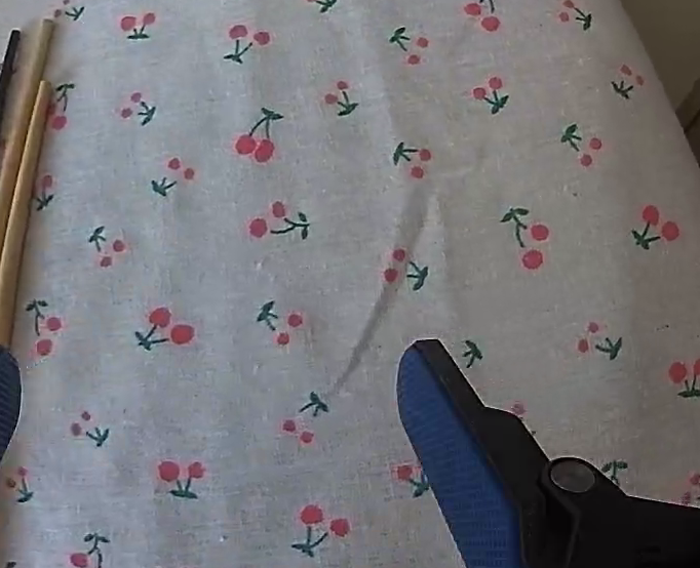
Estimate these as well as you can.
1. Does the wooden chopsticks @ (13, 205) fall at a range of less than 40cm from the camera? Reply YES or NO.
YES
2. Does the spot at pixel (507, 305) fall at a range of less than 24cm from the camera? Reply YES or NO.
YES
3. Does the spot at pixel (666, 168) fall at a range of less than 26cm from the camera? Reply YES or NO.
YES
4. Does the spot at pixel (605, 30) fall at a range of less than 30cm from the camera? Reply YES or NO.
YES
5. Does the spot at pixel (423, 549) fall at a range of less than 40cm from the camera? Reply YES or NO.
YES
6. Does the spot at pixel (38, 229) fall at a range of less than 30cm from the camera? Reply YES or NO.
YES
